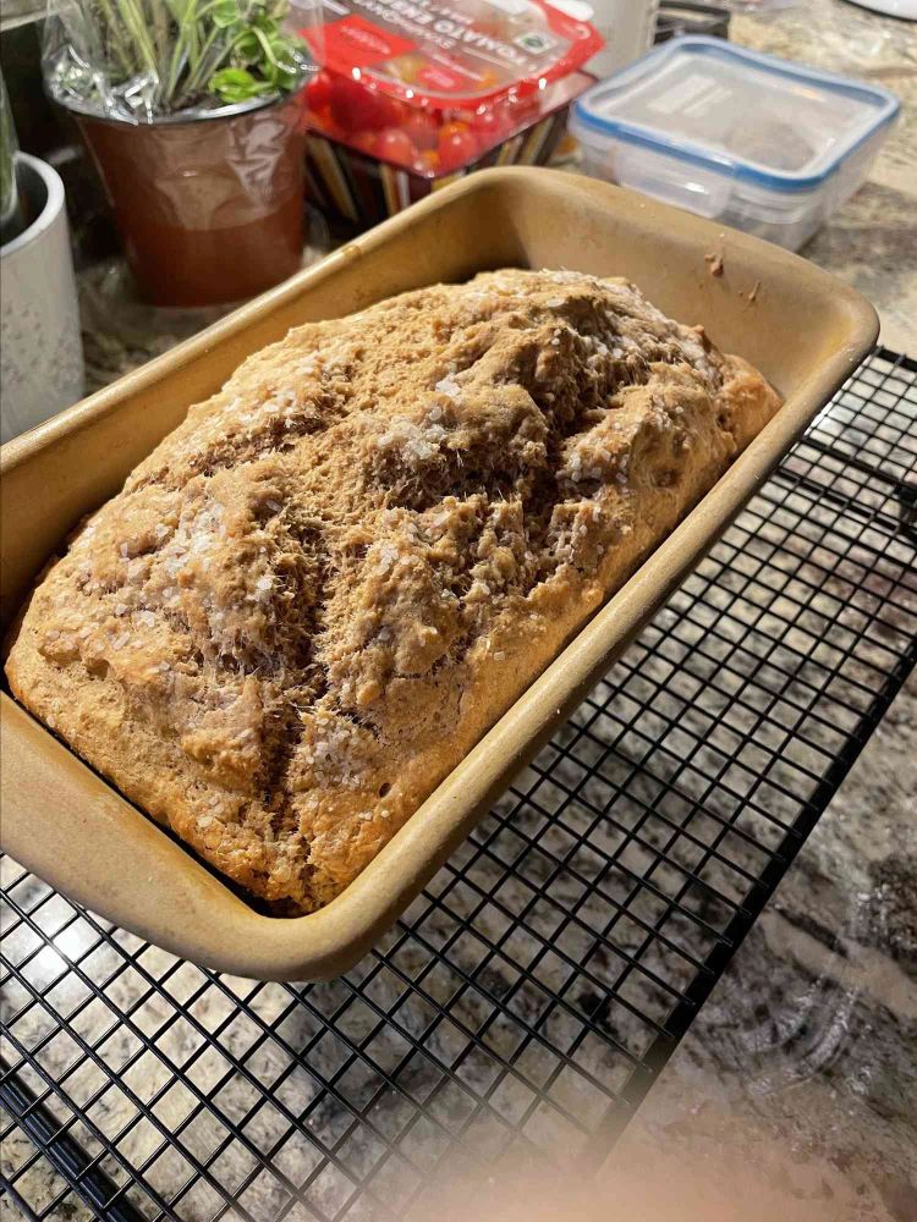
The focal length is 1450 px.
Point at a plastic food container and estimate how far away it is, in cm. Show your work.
Location: (734, 135)
Opposite edges: (572, 115), (876, 152)
Span in pixels = sqrt((876 - 572)**2 + (152 - 115)**2) = 306 px
Physical span ~ 16.7 cm
Distance from the camera = focal length * physical span / span in pixels = 1450 * 16.7 / 306 = 79.1 cm
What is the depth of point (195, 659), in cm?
49.6
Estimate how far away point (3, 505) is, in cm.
52.4
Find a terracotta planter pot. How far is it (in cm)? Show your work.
Location: (207, 198)
Opposite edges: (99, 171), (302, 223)
Span in pixels = sqrt((302 - 99)**2 + (223 - 171)**2) = 210 px
Physical span ~ 10.1 cm
Distance from the camera = focal length * physical span / span in pixels = 1450 * 10.1 / 210 = 69.7 cm
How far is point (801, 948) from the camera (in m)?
0.564
